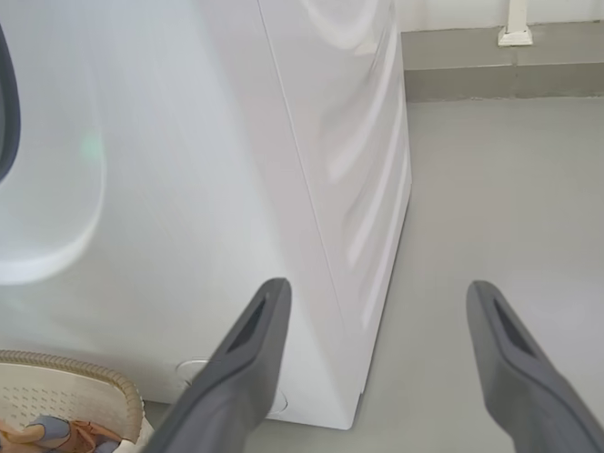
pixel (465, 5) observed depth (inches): 32.1
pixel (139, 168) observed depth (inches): 9.2
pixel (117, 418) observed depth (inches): 15.2
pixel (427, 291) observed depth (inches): 19.7
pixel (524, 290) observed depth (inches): 18.4
